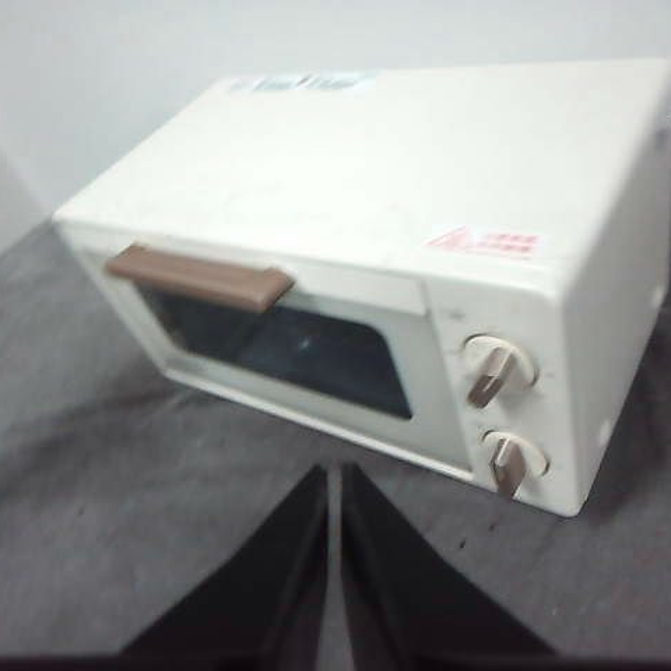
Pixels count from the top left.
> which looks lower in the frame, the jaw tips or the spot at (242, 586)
The spot at (242, 586).
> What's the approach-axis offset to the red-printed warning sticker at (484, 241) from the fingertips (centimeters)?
17.6 centimeters.
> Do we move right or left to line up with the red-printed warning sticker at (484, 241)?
Right.
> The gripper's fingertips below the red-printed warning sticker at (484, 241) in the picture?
Yes.
